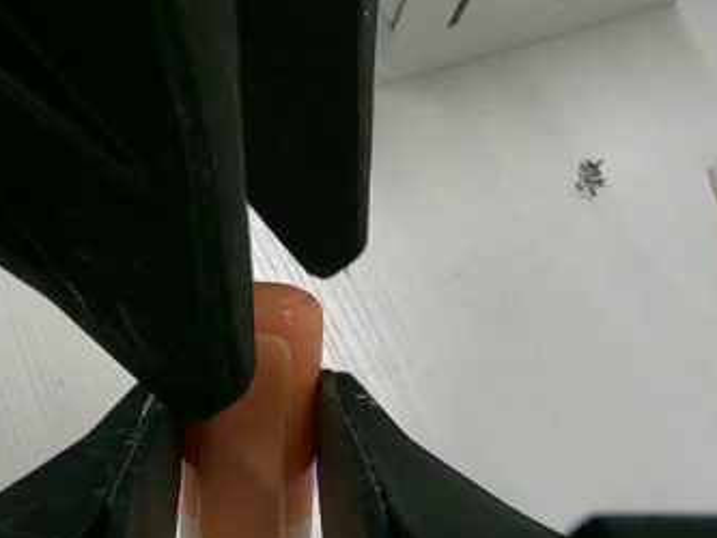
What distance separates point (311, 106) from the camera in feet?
0.50

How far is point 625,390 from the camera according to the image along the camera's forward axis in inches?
15.02

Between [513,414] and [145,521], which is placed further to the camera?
[513,414]

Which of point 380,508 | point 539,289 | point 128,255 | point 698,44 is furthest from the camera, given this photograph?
point 698,44

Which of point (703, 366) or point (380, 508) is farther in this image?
point (703, 366)

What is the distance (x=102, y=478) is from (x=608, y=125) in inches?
15.37

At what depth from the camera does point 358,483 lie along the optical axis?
0.307 feet

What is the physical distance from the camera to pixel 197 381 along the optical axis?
115 millimetres

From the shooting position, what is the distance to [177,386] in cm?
11.6

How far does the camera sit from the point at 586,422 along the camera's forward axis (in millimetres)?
371

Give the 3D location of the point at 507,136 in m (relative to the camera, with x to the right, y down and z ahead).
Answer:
(0.070, -0.064, 0.423)

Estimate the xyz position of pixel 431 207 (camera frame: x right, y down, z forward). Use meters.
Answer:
(0.032, -0.028, 0.397)

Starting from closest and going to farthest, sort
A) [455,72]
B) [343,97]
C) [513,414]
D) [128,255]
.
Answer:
1. [128,255]
2. [343,97]
3. [513,414]
4. [455,72]

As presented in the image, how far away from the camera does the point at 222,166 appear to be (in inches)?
3.98

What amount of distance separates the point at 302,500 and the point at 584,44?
37.0 centimetres

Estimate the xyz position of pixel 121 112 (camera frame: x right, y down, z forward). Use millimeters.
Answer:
(-28, -18, 97)

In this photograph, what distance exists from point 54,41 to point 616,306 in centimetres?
34.1

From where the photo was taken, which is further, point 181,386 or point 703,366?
point 703,366

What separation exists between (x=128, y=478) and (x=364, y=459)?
0.090 ft

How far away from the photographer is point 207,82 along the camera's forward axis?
0.10 m

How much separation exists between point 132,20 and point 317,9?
2.38 inches

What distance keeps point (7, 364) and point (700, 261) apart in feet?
1.03

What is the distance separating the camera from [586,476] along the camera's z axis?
362 millimetres
